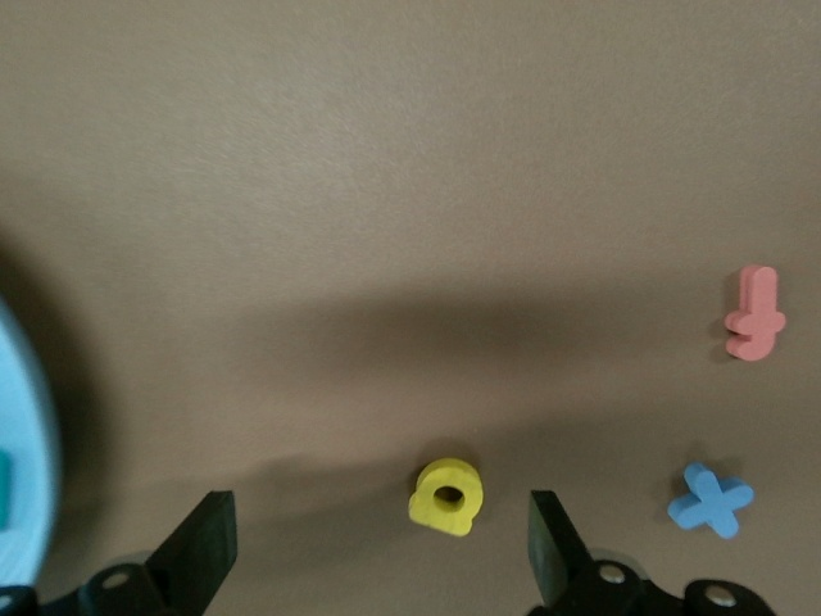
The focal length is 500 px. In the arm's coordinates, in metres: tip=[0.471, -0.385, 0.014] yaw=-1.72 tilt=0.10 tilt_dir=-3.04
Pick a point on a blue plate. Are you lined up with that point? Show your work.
Blue plate: at (30, 443)
Going straight down, the gripper lands at: (385, 470)
Error right in the picture: about -0.116 m
Error up in the picture: about 0.021 m
Picture right, in the arm's axes = (cos(yaw), sin(yaw)) = (cos(-1.72), sin(-1.72)) = (-0.149, -0.989)
Picture up, in the arm's axes = (-sin(yaw), cos(yaw)) = (0.989, -0.149)
Move = error right * picture right + error up * picture up = -0.116 * (-0.149, -0.989) + 0.021 * (0.989, -0.149) = (0.038, 0.112) m
Goal = tip + move = (0.471, -0.385) + (0.038, 0.112) = (0.509, -0.273) m
Length of the move = sqrt(0.038^2 + 0.112^2) = 0.118 m
Lined up (within 0.02 m)? 0.118 >= 0.02, so no
